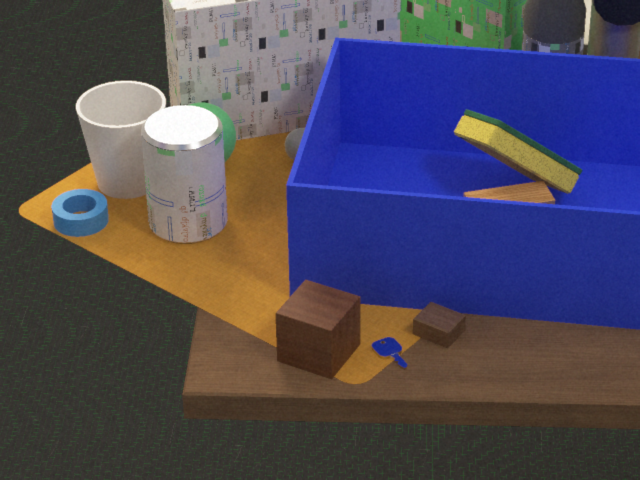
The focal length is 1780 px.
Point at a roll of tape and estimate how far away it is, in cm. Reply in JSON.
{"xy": [78, 204], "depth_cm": 169.2}
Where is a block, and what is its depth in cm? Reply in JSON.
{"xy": [439, 324], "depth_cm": 151.7}
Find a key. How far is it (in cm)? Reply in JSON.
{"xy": [389, 350], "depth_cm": 151.4}
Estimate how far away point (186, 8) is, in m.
1.698
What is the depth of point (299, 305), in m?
1.487
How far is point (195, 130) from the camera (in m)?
1.605
